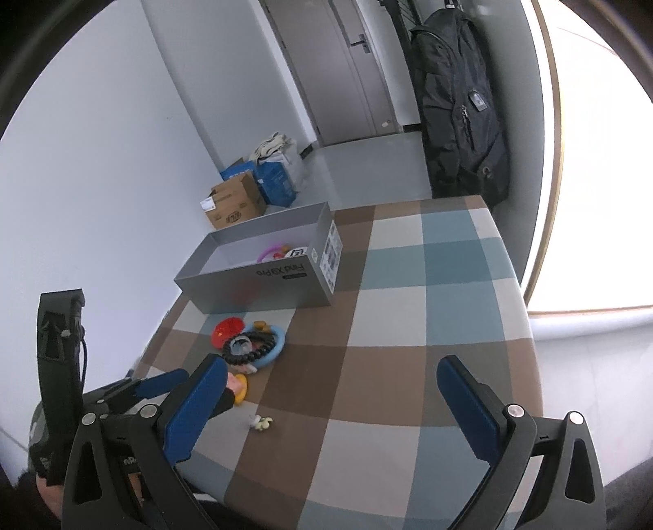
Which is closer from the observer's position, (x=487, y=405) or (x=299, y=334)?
(x=487, y=405)

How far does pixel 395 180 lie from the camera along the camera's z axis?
132.7 cm

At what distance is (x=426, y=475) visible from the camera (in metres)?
0.110

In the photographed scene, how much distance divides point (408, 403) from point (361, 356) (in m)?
0.054

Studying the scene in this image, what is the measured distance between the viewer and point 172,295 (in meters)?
1.005

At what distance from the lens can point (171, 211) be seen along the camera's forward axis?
38.51 inches

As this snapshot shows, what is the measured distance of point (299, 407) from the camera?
0.172 m

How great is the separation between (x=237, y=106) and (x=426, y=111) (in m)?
1.571

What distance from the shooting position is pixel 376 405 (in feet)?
0.513

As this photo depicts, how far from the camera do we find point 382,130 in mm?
2072

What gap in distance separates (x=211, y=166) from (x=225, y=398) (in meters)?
1.395

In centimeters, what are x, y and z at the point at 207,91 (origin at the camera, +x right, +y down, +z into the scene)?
(-77.2, -117.1, 105.5)

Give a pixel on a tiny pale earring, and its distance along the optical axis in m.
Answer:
(261, 423), 0.162 m

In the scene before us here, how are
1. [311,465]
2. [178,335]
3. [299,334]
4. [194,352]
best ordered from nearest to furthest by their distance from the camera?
[311,465]
[299,334]
[194,352]
[178,335]

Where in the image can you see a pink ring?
(268, 251)

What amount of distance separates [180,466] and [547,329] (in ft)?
2.268

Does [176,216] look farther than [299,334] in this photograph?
Yes

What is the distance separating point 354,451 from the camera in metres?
0.137

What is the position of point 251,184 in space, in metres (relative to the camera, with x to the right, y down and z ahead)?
(-0.408, -0.493, 1.130)
